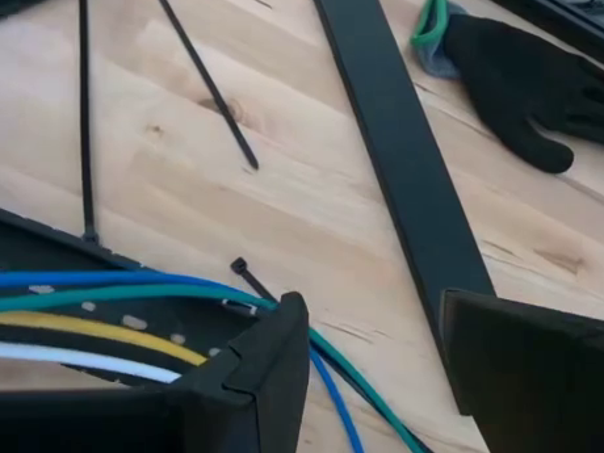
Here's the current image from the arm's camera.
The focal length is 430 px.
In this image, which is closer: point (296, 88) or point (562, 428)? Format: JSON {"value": "point (562, 428)"}
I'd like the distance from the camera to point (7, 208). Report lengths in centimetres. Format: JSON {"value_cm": 24.3}
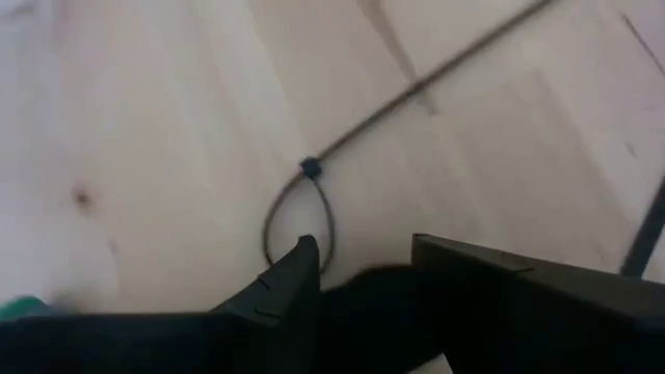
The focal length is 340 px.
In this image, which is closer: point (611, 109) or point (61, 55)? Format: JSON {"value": "point (611, 109)"}
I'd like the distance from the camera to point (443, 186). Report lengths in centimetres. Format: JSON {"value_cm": 11.7}
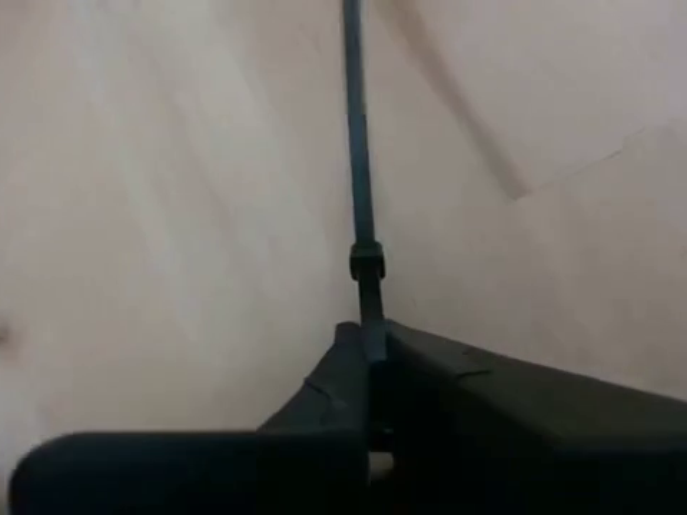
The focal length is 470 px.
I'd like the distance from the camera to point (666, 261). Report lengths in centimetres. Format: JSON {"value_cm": 9.8}
